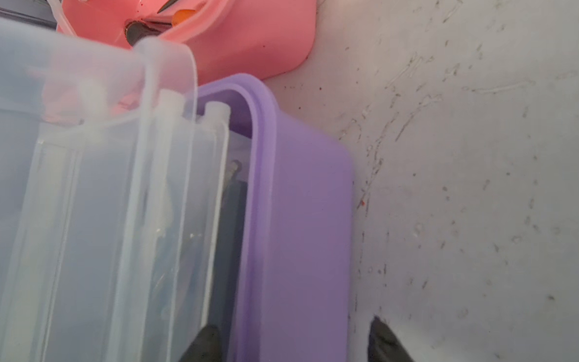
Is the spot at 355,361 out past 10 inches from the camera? No.
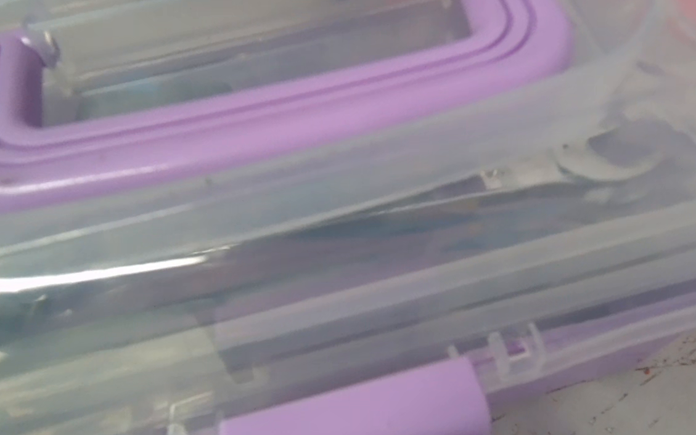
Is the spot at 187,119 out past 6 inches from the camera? No.
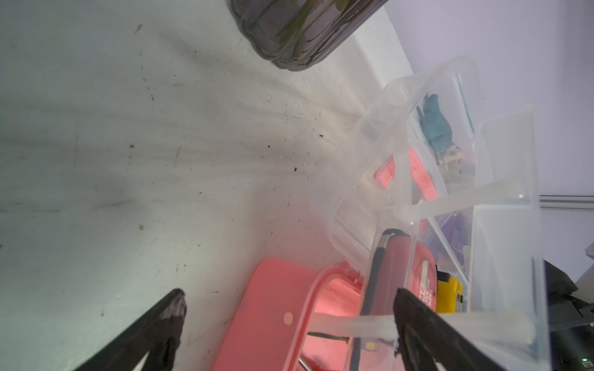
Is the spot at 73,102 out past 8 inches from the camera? No.
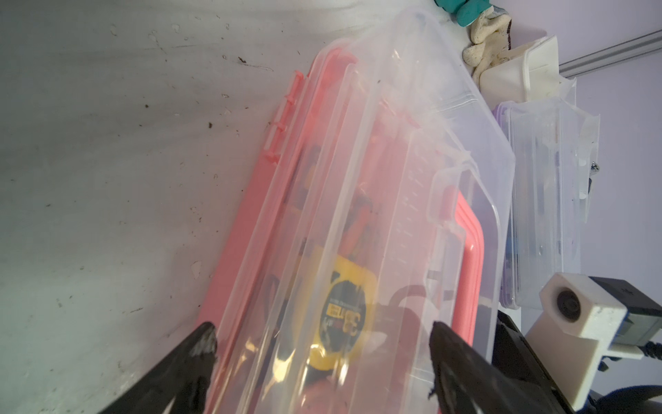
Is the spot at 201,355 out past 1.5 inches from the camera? Yes.
